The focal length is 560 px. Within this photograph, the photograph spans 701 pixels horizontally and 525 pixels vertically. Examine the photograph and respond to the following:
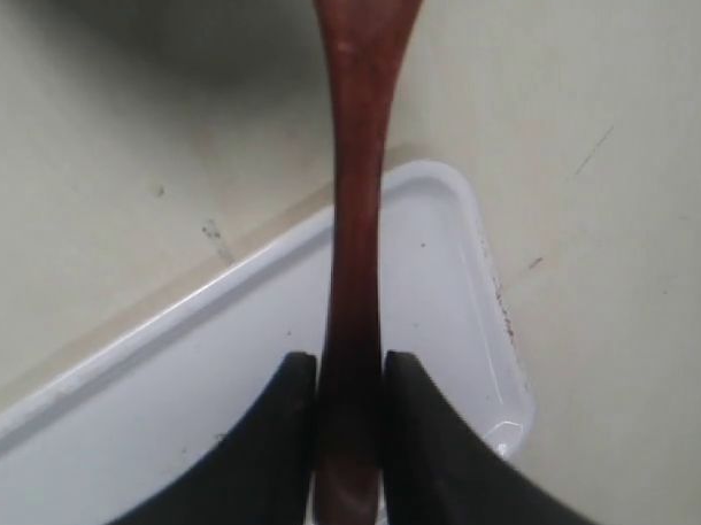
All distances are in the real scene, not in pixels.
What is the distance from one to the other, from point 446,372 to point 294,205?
0.121m

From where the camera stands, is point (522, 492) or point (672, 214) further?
point (672, 214)

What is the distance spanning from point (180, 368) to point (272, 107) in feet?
0.311

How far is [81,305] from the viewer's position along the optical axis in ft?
0.579

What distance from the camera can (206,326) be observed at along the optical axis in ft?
0.648

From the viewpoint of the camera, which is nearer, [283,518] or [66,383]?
[283,518]

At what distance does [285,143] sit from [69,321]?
8.7 centimetres

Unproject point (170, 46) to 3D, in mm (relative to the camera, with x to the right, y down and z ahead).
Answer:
(-50, -60, 158)

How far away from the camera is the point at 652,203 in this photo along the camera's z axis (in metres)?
0.293

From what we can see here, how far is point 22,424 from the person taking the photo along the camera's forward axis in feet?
0.583

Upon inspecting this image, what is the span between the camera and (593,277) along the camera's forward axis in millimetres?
296

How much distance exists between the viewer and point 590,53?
0.231 metres

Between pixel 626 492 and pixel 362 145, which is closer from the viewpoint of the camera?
pixel 362 145

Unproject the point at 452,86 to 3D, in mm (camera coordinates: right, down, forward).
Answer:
(37, -65, 207)

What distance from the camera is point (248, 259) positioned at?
0.189 metres

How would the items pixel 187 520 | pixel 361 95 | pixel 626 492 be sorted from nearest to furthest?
pixel 187 520, pixel 361 95, pixel 626 492

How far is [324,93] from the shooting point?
0.185 metres

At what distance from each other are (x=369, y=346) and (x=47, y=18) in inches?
4.62

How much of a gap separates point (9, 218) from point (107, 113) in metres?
0.039

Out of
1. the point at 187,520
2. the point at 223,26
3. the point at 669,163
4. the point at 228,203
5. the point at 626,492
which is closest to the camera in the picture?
the point at 187,520

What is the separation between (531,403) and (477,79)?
0.572 ft

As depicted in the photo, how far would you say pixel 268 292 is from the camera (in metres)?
0.204

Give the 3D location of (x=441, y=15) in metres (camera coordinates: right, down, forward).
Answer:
(0.031, -0.085, 0.193)
